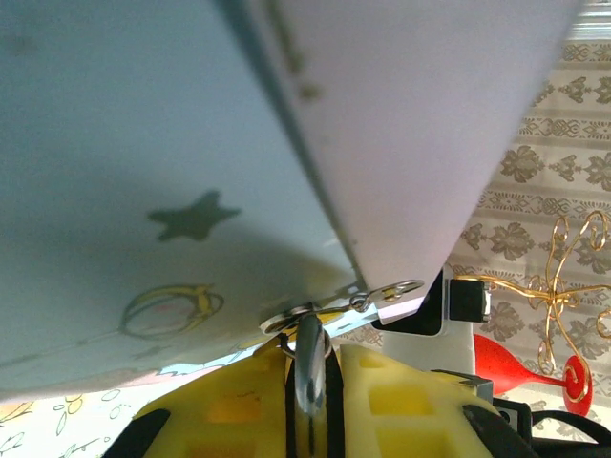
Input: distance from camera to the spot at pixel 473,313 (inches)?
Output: 8 inches
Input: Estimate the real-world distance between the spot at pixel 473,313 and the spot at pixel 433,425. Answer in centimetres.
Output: 15 centimetres
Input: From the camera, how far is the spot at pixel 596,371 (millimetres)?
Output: 598 millimetres
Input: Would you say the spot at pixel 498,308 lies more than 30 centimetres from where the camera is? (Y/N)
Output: Y
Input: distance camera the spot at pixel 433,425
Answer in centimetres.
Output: 6 centimetres
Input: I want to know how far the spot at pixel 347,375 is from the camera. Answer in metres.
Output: 0.07 metres
